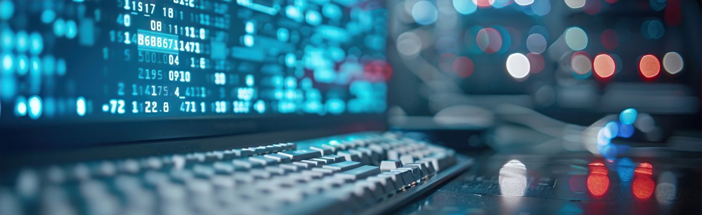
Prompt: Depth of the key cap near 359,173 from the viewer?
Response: It's 32.0cm away.

